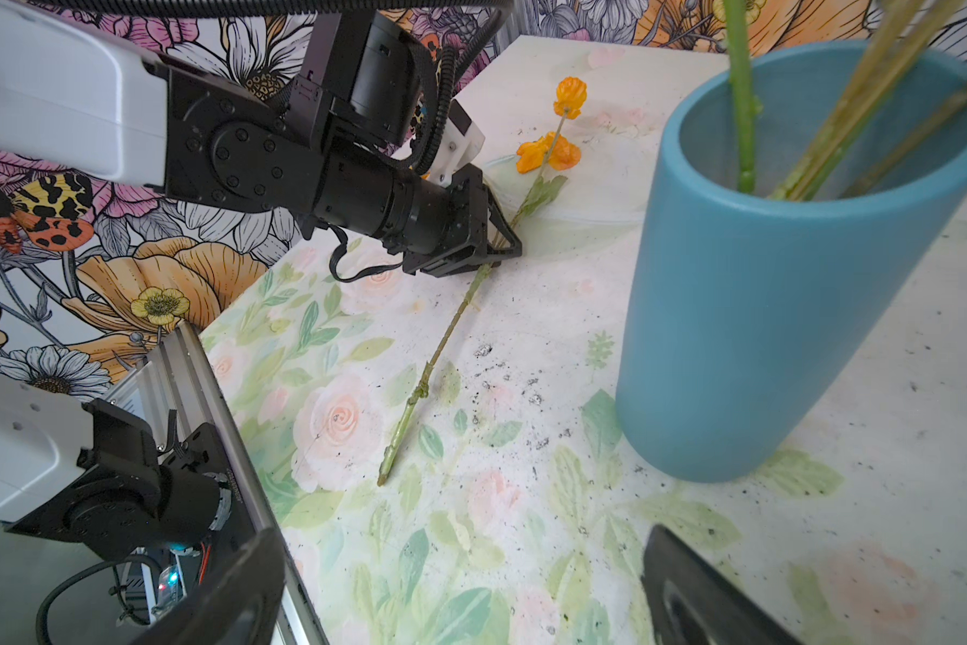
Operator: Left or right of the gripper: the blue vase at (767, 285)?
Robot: Right!
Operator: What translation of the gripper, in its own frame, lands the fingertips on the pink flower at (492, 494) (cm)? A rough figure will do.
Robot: It's 3 centimeters to the right, 15 centimeters down and 15 centimeters forward in the gripper's frame.
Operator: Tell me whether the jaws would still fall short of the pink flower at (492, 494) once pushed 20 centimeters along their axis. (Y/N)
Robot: N.
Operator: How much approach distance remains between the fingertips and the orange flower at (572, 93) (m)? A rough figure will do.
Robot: Approximately 0.41 meters.
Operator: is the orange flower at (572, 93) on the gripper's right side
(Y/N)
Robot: Y.
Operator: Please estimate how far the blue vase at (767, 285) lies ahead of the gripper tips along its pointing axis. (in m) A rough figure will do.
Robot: 0.04 meters more.
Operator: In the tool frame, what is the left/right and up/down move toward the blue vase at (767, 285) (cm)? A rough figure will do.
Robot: The alignment correction needed for the blue vase at (767, 285) in the end effector's frame is 9 centimeters to the right and 5 centimeters up.
